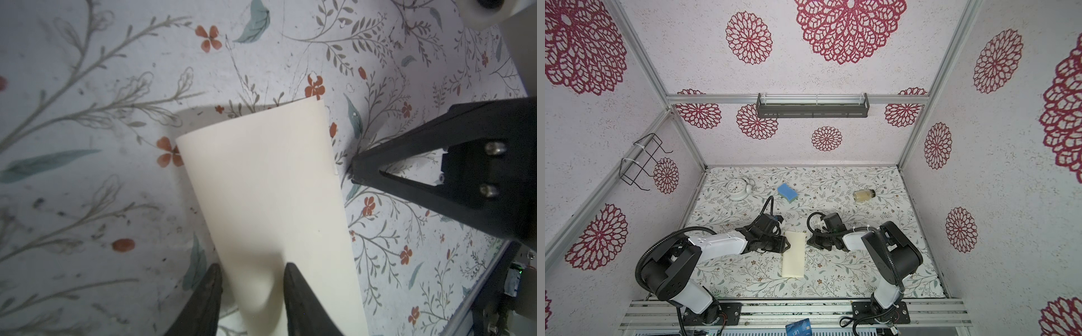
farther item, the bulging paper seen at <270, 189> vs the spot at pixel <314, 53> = spot at pixel <314, 53>
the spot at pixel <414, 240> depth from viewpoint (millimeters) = 180
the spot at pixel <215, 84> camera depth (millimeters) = 94
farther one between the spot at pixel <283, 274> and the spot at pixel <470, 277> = spot at pixel <470, 277>
